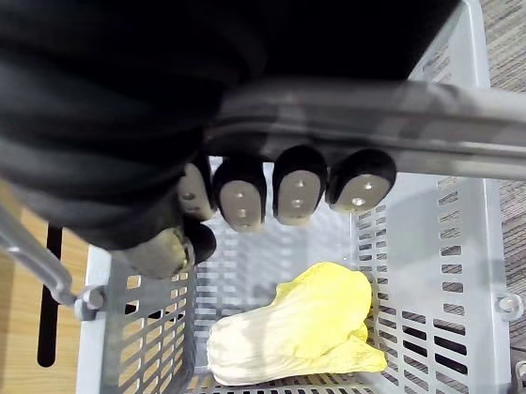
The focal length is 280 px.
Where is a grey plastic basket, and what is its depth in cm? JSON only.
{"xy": [427, 249], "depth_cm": 23.3}
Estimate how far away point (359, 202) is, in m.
0.09
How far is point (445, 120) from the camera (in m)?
0.07
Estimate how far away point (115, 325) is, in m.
0.16
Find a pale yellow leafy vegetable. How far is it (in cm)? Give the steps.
Pixel: (311, 331)
Endpoints: (210, 331), (366, 315)
Apparent size = √((366 - 210)² + (331 - 315)²) = 157 px
Actual size ≈ 16.1 cm
Distance from the camera = focal length · actual size / apparent size = 280 · 16.1 / 157 = 28.7 cm
